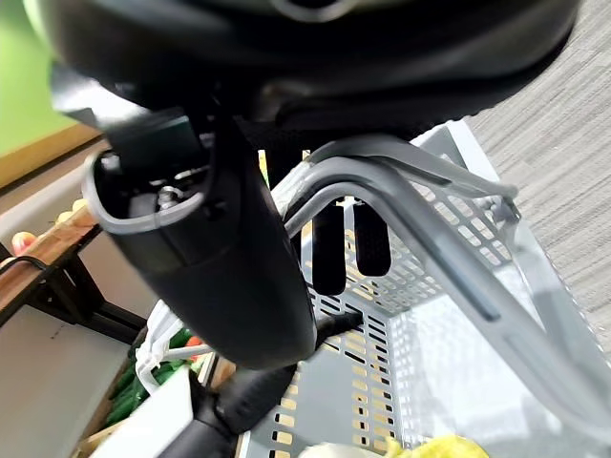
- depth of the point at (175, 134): 0.052 m
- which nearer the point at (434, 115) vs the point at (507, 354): the point at (434, 115)
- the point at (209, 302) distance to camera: 0.061 m
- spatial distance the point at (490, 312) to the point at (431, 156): 0.055 m
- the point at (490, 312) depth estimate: 0.087 m
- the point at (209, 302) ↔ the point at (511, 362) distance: 0.097 m
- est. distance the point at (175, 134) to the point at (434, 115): 0.053 m
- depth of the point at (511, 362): 0.093 m
